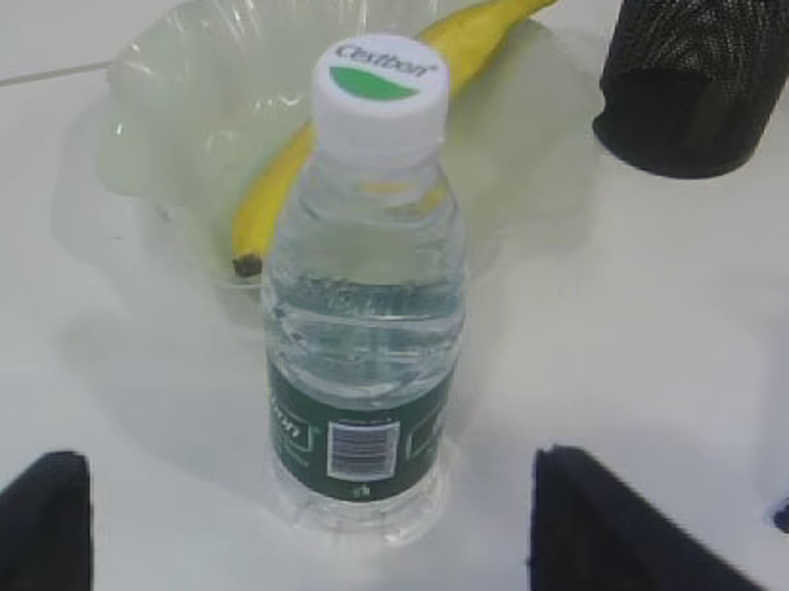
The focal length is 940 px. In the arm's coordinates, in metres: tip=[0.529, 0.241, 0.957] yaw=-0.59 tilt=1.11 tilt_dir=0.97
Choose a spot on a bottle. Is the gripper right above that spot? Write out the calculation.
Bottle: at (364, 301)
Where the gripper would land: below the picture
Offset right in the picture ≈ 0.017 m
Offset up in the picture ≈ 0.100 m
Picture right, in the arm's axes = (cos(yaw), sin(yaw)) = (cos(-0.59), sin(-0.59)) = (0.831, -0.556)
Picture up, in the arm's axes = (-sin(yaw), cos(yaw)) = (0.556, 0.831)
Move = offset right · picture right + offset up · picture up = 0.017 · (0.831, -0.556) + 0.100 · (0.556, 0.831) = (0.070, 0.074) m
Target = tip + move = (0.529, 0.241) + (0.070, 0.074) = (0.599, 0.315) m
Distance to move = √(0.070² + 0.074²) = 0.102 m
Lined up (within 0.02 m)? 0.102 ≥ 0.02, so no
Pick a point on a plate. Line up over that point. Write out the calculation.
Plate: at (180, 52)
Where the gripper would land: below the picture
Offset right in the picture ≈ -0.056 m
Offset up in the picture ≈ 0.313 m
Picture right, in the arm's axes = (cos(yaw), sin(yaw)) = (cos(-0.59), sin(-0.59)) = (0.831, -0.556)
Picture up, in the arm's axes = (-sin(yaw), cos(yaw)) = (0.556, 0.831)
Move = offset right · picture right + offset up · picture up = -0.056 · (0.831, -0.556) + 0.313 · (0.556, 0.831) = (0.127, 0.291) m
Target = tip + move = (0.529, 0.241) + (0.127, 0.291) = (0.656, 0.532) m
Distance to move = √(0.127² + 0.291²) = 0.318 m
Lined up already (within 0.02 m)? 0.318 ≥ 0.02, so no
